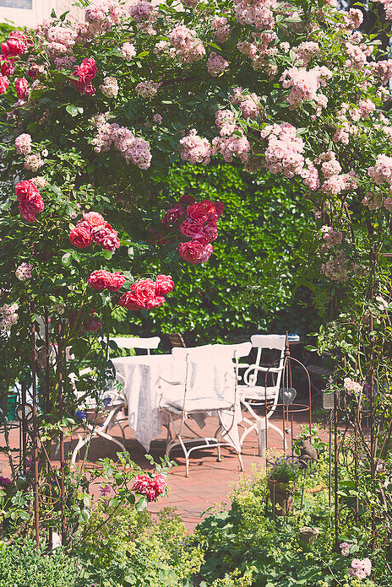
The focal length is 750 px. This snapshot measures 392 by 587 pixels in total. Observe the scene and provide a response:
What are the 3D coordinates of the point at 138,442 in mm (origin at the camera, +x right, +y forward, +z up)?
(-560, 7323, -1441)

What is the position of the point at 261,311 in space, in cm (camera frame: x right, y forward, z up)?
(87, 999, -24)

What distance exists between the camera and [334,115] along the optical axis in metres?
3.65

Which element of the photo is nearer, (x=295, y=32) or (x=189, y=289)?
(x=295, y=32)

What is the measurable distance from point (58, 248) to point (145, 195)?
56cm

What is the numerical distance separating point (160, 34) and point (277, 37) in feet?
1.80

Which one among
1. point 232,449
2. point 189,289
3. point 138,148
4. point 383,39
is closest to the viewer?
point 138,148

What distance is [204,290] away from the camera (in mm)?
9649

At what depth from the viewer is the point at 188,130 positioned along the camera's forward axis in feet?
11.7

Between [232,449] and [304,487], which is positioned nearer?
[304,487]

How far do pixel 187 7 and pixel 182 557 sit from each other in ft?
8.94

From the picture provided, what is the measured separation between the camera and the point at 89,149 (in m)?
3.53

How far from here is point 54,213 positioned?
11.0 feet

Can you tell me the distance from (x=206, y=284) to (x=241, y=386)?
2.75 meters

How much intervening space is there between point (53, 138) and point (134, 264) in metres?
0.71

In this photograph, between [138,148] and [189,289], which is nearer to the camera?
[138,148]

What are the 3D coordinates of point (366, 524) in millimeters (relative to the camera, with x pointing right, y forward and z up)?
(883, 3934, -1198)

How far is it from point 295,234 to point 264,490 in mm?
5799

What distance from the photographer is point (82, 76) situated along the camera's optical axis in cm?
334

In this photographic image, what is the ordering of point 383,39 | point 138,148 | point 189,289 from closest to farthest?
point 138,148
point 189,289
point 383,39

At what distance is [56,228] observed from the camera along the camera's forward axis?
335cm

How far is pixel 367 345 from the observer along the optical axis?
152 inches

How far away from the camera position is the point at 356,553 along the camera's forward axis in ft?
12.5
